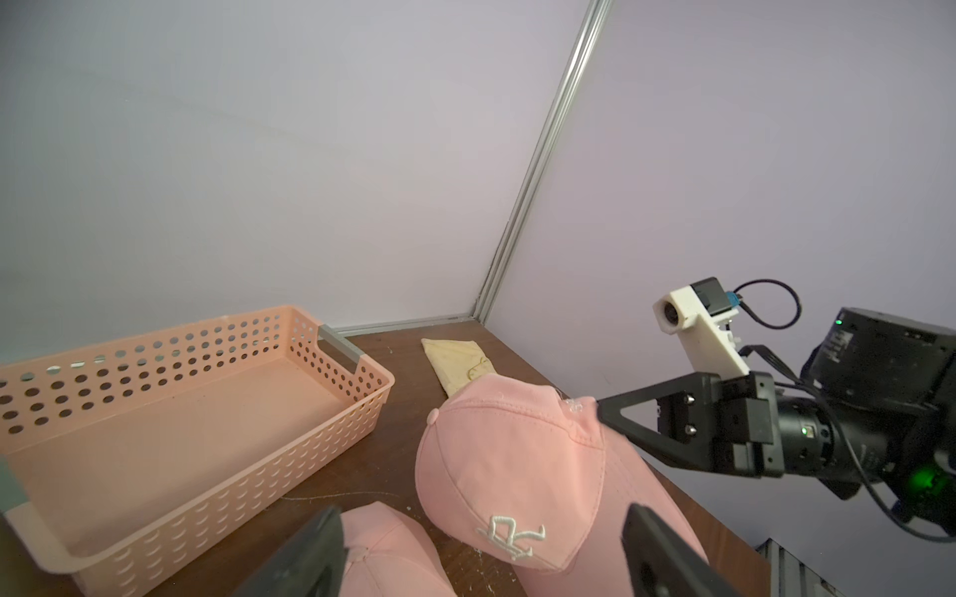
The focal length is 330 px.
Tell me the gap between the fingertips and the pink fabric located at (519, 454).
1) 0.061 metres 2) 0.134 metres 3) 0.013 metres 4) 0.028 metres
2
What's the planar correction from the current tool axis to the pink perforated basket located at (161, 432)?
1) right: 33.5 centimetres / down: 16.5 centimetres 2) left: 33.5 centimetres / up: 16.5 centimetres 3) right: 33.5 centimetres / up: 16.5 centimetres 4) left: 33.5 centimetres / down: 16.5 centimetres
4
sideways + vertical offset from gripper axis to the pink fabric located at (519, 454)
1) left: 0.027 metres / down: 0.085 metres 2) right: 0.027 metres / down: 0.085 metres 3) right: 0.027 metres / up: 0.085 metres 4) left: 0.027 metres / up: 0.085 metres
2
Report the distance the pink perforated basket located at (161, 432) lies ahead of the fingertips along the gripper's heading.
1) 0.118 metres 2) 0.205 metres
2
